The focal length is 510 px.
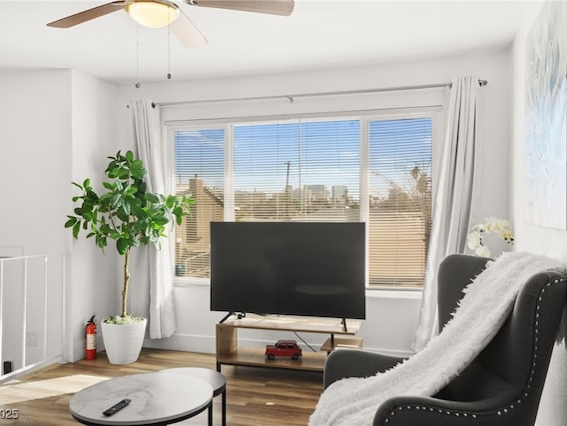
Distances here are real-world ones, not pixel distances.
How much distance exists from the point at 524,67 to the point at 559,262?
160 centimetres

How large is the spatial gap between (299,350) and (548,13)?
2887 mm

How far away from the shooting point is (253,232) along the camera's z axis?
4069 millimetres

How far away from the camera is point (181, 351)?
4758 millimetres

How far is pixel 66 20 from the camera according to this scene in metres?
2.54

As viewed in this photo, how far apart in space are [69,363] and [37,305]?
60 centimetres

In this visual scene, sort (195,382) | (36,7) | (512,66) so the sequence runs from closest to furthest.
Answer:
(195,382) < (36,7) < (512,66)

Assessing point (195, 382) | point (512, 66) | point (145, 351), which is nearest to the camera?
point (195, 382)

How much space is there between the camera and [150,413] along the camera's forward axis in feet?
6.89

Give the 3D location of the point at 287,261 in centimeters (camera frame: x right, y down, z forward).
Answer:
(4, 38, 399)

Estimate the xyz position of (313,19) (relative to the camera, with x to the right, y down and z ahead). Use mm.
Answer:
(197, -1247, 3274)

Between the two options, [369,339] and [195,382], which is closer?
[195,382]

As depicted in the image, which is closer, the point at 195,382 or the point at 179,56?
the point at 195,382

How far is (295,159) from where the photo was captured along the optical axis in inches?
179

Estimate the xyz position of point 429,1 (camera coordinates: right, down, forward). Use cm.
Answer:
(86, -125, 300)

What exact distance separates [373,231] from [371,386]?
2.38 m

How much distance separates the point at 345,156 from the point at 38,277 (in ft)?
9.56

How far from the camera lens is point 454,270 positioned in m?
2.41

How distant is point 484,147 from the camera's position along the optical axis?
3.97 meters

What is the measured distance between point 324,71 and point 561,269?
3049mm

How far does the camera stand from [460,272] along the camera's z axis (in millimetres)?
2370

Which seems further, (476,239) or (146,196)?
(146,196)

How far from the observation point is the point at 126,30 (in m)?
3.46
